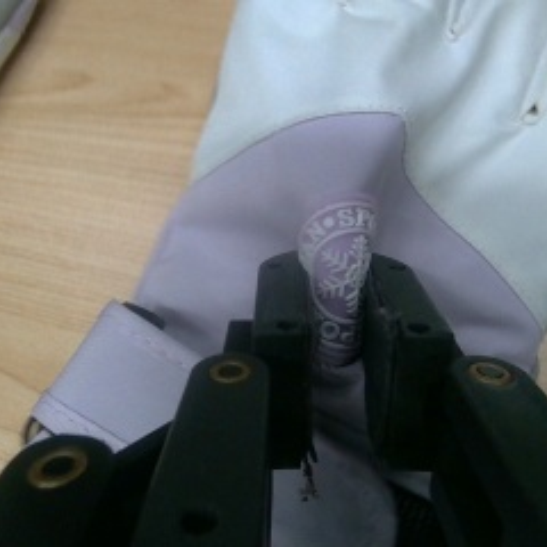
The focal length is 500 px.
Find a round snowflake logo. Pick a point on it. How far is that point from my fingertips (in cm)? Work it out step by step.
Where the fingertips would meet: pixel (321, 302), depth ≈ 11.2 cm
Round snowflake logo: pixel (336, 267), depth ≈ 9.1 cm
Forward = object depth - fingertip depth = 9.1 - 11.2 = -2.1 cm
Right of the fingertips ≈ 0.1 cm
Down from the fingertips ≈ -0.7 cm
Distance = √(forward² + right² + down²) = √((-2.1)² + 0.1² + (-0.7)²) = 2.2 cm
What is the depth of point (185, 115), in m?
0.178
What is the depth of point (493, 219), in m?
0.109
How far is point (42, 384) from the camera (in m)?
0.142
